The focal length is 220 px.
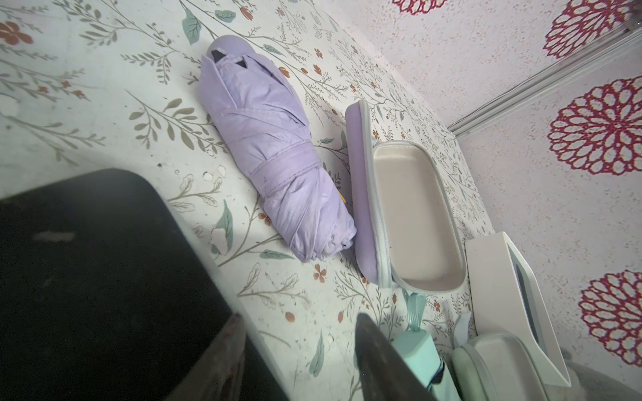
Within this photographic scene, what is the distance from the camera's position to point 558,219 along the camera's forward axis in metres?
0.531

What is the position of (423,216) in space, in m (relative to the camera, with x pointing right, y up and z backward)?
(0.144, -0.020, -0.273)

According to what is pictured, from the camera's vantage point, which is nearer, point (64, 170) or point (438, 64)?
point (64, 170)

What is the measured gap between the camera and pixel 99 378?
0.287 feet

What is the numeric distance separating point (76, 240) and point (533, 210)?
2.713ft

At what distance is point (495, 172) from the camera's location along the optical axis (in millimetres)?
647

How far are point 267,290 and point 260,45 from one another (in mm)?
220

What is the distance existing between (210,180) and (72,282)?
0.076m

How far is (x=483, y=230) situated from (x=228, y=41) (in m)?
0.637

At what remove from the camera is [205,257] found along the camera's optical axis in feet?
0.419

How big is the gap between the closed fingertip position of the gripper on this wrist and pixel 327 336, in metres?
0.075

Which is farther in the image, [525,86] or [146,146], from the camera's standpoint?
[525,86]

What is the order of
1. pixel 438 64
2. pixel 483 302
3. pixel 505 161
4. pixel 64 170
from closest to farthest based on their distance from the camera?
pixel 64 170 < pixel 483 302 < pixel 438 64 < pixel 505 161

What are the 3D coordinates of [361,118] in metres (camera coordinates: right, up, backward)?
(0.053, 0.071, -0.211)

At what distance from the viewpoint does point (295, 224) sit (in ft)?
0.460

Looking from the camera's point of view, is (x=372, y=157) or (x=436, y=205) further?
(x=436, y=205)

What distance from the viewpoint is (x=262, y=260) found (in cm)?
14.7

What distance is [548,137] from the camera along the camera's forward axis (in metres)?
0.573

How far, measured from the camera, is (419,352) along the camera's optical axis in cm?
18.0

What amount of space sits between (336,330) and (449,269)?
15.4cm

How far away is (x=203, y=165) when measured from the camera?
5.75 inches

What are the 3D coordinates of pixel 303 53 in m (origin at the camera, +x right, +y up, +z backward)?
(-0.002, 0.168, -0.277)

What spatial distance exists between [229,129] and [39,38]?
0.102 meters

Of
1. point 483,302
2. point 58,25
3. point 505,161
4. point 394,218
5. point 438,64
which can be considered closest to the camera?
point 58,25

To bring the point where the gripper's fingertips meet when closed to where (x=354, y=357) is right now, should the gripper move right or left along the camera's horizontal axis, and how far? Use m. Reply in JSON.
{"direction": "right", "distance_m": 0.036}

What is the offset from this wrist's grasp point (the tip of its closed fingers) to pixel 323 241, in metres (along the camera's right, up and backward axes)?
(0.011, 0.025, -0.044)

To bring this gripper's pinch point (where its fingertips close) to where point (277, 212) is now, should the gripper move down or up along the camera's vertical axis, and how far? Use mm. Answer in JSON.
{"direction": "up", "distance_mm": 42}
